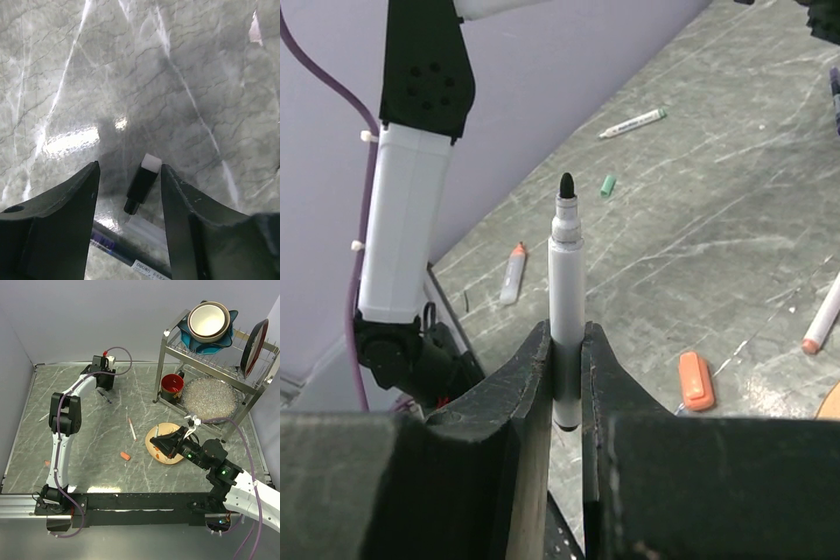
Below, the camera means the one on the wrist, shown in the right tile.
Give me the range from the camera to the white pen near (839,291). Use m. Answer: 0.345 metres.
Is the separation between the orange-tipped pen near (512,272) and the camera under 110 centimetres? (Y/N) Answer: Y.
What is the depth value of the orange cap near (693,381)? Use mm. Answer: 363 millimetres.
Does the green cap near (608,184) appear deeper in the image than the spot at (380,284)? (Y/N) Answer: Y.
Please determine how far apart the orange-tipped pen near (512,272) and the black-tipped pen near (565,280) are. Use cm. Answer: 50.0 centimetres.
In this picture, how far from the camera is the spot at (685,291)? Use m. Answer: 0.443 metres.
